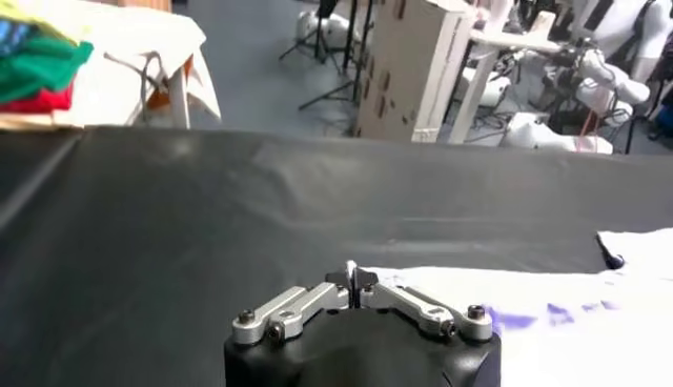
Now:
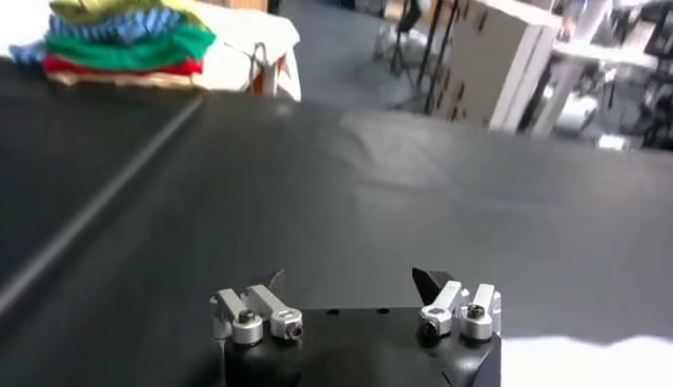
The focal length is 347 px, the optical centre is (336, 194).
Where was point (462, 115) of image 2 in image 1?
[390, 105]
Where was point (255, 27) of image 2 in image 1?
[147, 30]
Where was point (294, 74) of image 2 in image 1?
[206, 78]
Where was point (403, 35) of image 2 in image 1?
[324, 19]
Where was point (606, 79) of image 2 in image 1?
[516, 57]
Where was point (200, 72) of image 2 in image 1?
[65, 106]
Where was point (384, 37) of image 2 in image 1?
[304, 21]
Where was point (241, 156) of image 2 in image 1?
[126, 226]
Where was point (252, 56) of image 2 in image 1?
[143, 71]
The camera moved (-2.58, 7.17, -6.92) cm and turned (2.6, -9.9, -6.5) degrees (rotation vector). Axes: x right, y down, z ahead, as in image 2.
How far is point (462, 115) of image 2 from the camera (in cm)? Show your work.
Same point in image 1: (390, 105)
Lens distortion: small
With the camera's turn undone = (390, 105) rotated by (-2.6, 9.9, 6.5) degrees = (462, 128)
Disparity in y = 128 - 115 = 13 px
Pixels from centre = 128 - 194 = -66 px
Depth = (focal length * move down - pixels from centre * move ahead) / disparity = (347 * 7.17 - (-66) * (-6.92)) / 13 = (2487.99 - 456.72) / 13 = 2031.27 / 13 = 156.3 cm
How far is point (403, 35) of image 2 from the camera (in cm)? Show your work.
Same point in image 1: (324, 19)
Lens distortion: small
With the camera's turn undone = (324, 19) rotated by (-2.6, 9.9, 6.5) degrees = (403, 39)
Disparity in y = 39 - 35 = 4 px, too small to triangulate
Estimated depth ~ 345.9 cm
